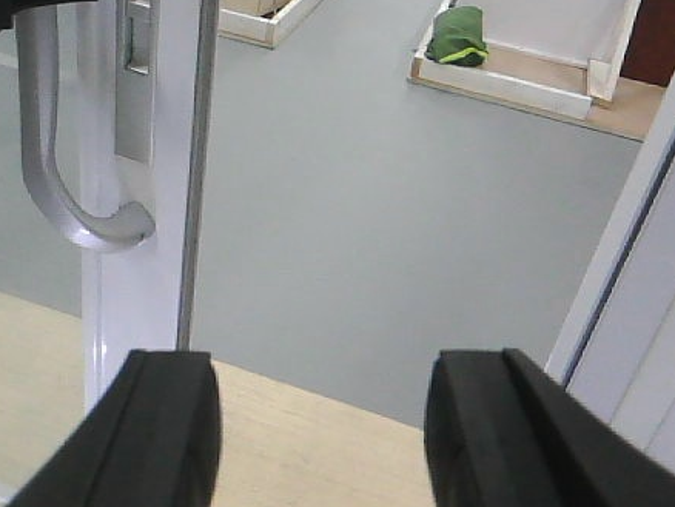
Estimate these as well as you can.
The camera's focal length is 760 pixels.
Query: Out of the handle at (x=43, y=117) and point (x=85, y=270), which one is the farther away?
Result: point (x=85, y=270)
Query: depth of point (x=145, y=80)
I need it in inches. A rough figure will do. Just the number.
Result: 18
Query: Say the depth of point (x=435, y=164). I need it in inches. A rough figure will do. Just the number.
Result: 91
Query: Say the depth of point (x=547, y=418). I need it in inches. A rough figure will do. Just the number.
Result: 4
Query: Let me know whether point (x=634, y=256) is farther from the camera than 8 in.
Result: yes
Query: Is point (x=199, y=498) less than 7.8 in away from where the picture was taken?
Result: yes
